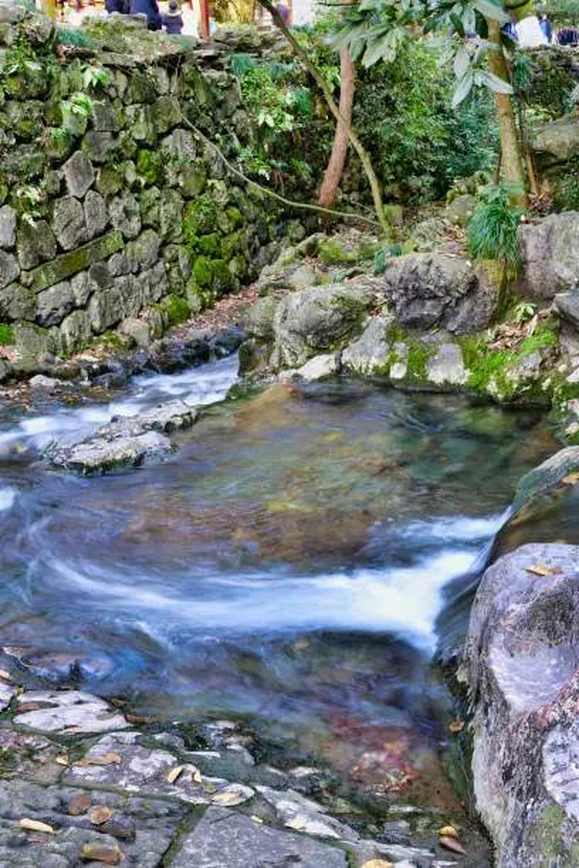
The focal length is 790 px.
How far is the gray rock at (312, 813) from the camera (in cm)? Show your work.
Opposite edges: (257, 785), (356, 840)
Physical size ≈ 40.7 cm
Apparent size = √((356 − 257)² + (840 − 785)²) = 113 px
Distance from the camera = focal length × physical size / apparent size = 790 × 40.7 / 113 = 284.5 cm
